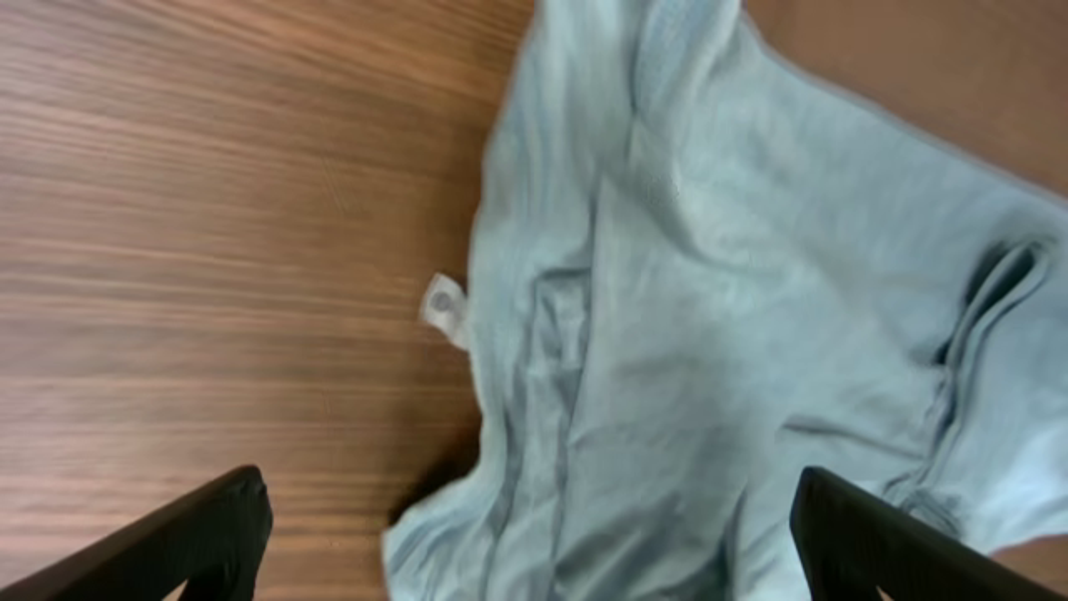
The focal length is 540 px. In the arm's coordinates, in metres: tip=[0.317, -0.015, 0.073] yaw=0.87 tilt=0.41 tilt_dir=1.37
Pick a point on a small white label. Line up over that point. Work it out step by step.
Small white label: at (443, 311)
Where the gripper would land: (435, 339)
Error right in the picture ≈ 0.002 m
Error up in the picture ≈ 0.008 m
Picture right, in the arm's axes = (cos(yaw), sin(yaw)) = (cos(0.87), sin(0.87)) = (0.645, 0.764)
Picture up, in the arm's axes = (-sin(yaw), cos(yaw)) = (-0.764, 0.645)
Move = error right × picture right + error up × picture up = 0.002 × (0.645, 0.764) + 0.008 × (-0.764, 0.645) = (-0.005, 0.007) m
New position = tip + move = (0.317, -0.015) + (-0.005, 0.007) = (0.312, -0.008) m
Length of the move = √((-0.005)² + 0.007²) = 0.009 m
Lined up before moving (within 0.02 m)? 0.009 < 0.02, so yes
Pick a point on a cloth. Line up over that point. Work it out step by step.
Cloth: at (770, 291)
Where the gripper would land: (435, 339)
Error right in the picture ≈ 0.137 m
Error up in the picture ≈ 0.005 m
Picture right, in the arm's axes = (cos(yaw), sin(yaw)) = (cos(0.87), sin(0.87)) = (0.645, 0.764)
Picture up, in the arm's axes = (-sin(yaw), cos(yaw)) = (-0.764, 0.645)
Move = error right × picture right + error up × picture up = 0.137 × (0.645, 0.764) + 0.005 × (-0.764, 0.645) = (0.085, 0.108) m
New position = tip + move = (0.317, -0.015) + (0.085, 0.108) = (0.402, 0.093) m
Length of the move = √(0.085² + 0.108²) = 0.137 m
Lined up before moving (within 0.02 m)? 0.137 ≥ 0.02, so no
